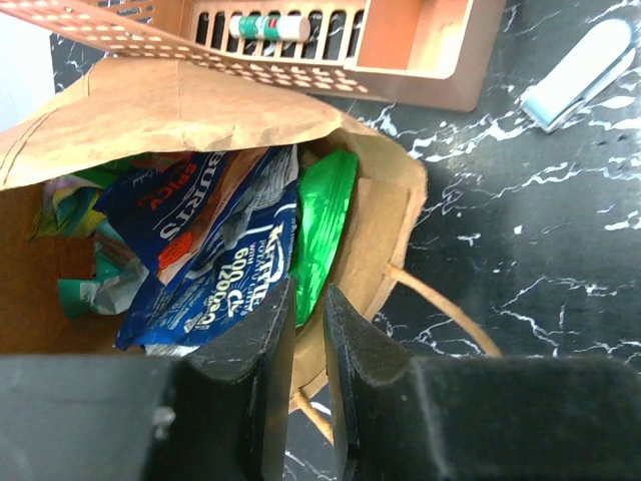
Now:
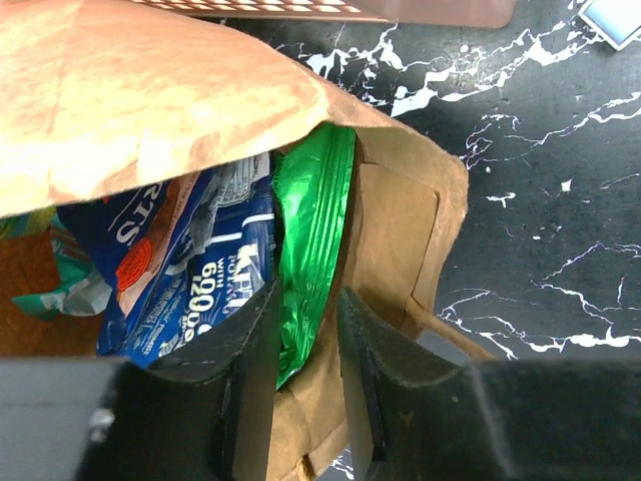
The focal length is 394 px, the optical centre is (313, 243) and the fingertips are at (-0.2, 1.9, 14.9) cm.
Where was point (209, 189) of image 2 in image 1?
[244, 201]
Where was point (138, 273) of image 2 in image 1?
[180, 254]
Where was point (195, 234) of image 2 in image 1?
[228, 235]
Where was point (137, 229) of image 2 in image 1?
[178, 229]
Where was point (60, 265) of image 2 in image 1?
[98, 263]
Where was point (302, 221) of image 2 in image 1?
[316, 213]
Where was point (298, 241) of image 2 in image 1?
[312, 226]
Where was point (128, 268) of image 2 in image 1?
[170, 252]
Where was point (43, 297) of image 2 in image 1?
[82, 284]
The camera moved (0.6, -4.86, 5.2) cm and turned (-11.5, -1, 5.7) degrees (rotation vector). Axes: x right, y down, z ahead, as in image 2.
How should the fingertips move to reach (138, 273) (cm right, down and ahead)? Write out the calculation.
Match in image 1: (180, 254)
Lens distortion: small
With the camera's turn undone = (180, 254) rotated by (11.5, 1, -5.7) degrees = (184, 188)
Shift in y = 188 - 273 = -85 px
Pixels from centre = 188 - 243 = -55 px
Depth = (focal length * move down - pixels from centre * move ahead) / shift = (394 * (-4.86) - (-55) * 5.2) / (-85) = (-1914.84 - (-286)) / (-85) = -1628.84 / (-85) = 19.2 cm
Right of the camera = (x - centre x) * depth / focal length = (138 - 313) * 19.2 / 394 = -8.5 cm
Down from the camera = (y - centre y) * depth / focal length = (273 - 243) * 19.2 / 394 = 1.5 cm
From the fingertips = (right, down, depth) - fingertips = (-8.5, 1.5, 19.2) - (-0.2, 1.9, 14.9) = (-8.3, -0.4, 4.3) cm
Between the fingers? no
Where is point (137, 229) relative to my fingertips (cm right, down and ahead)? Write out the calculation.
Match in image 1: (178, 229)
Lens distortion: small
With the camera's turn undone = (178, 229) rotated by (11.5, 1, -5.7) degrees = (178, 162)
Shift in y = 162 - 229 = -67 px
Pixels from centre = 162 - 243 = -81 px
Depth = (focal length * move down - pixels from centre * move ahead) / shift = (394 * (-4.86) - (-81) * 5.2) / (-67) = (-1914.84 - (-421.2)) / (-67) = -1493.64 / (-67) = 22.3 cm
Right of the camera = (x - centre x) * depth / focal length = (137 - 313) * 22.3 / 394 = -10.0 cm
Down from the camera = (y - centre y) * depth / focal length = (229 - 243) * 22.3 / 394 = -0.8 cm
From the fingertips = (right, down, depth) - fingertips = (-10.0, -0.8, 22.3) - (-0.2, 1.9, 14.9) = (-9.8, -2.7, 7.4) cm
Between the fingers? no
